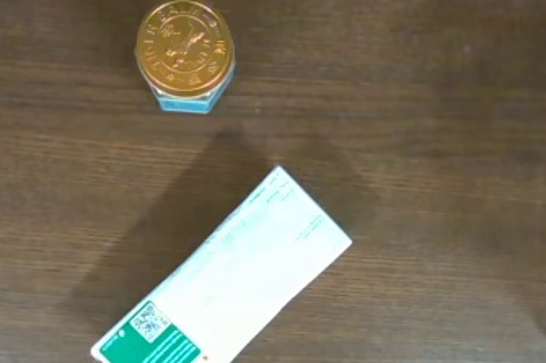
| the gold lid seen at column 184, row 43 span across (cm) | 3.9 |
| the gold lid seen at column 184, row 43 depth (from camera) (cm) | 21.7 |
